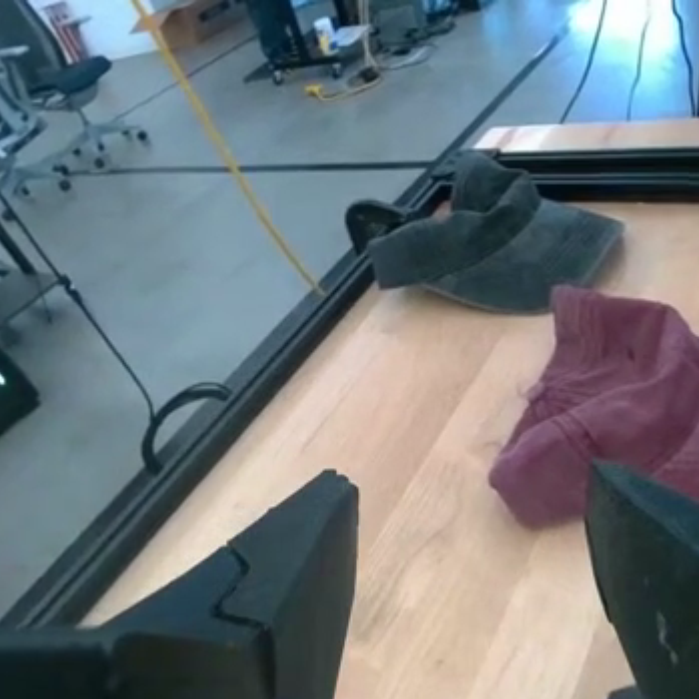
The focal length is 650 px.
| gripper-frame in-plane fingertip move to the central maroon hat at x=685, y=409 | right: 14.2 centimetres / down: 8.7 centimetres |
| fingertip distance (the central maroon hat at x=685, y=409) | 28.3 centimetres |
